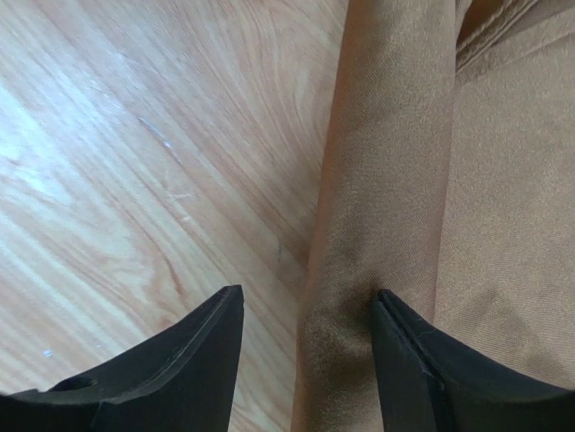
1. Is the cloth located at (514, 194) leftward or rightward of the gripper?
right
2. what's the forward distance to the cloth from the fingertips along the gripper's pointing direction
about 4.8 cm
